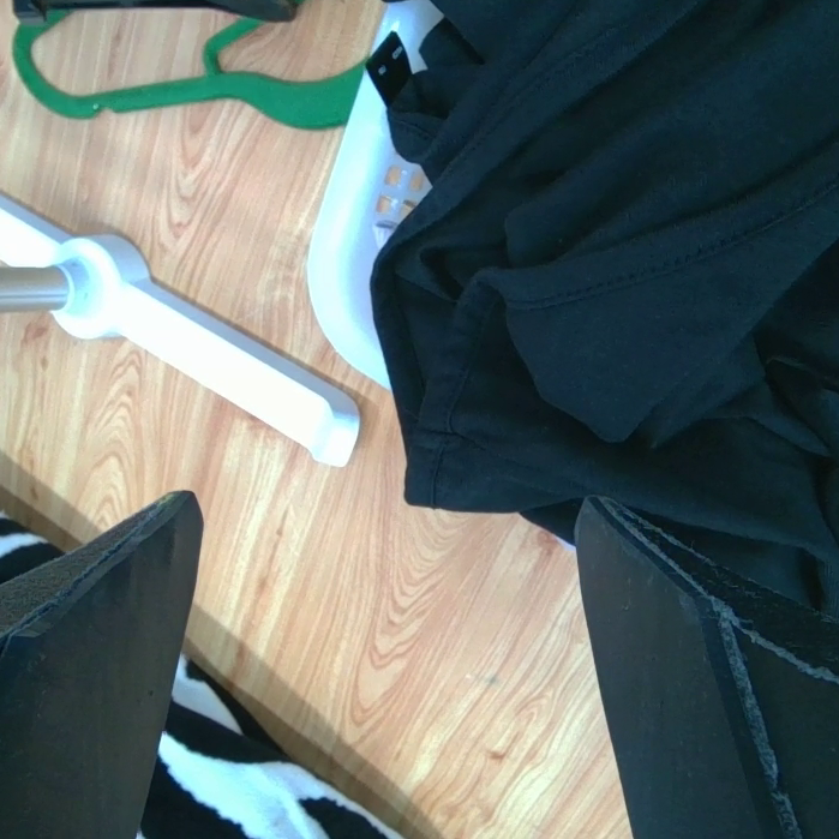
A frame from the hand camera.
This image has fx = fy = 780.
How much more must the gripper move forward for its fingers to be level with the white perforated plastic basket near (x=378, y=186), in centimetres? About 14.3 cm, forward only.
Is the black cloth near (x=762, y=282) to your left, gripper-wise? No
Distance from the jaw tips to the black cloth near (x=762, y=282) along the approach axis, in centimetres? Something like 5.9 cm.
